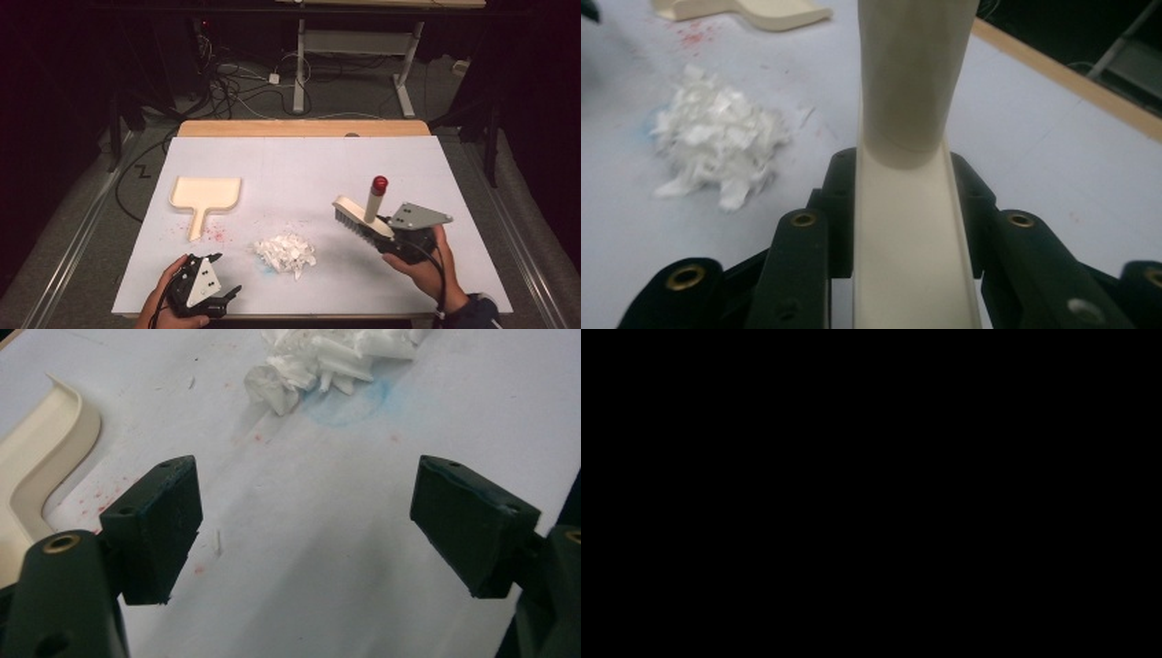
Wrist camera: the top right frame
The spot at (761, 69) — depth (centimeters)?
31.1 cm.
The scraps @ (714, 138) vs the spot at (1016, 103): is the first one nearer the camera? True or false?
True.
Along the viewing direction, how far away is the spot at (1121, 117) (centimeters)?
37.7 cm.
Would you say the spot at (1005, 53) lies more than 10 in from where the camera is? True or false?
True.
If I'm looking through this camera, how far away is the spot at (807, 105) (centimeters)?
28.6 cm.
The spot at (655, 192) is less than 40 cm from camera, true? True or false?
True.
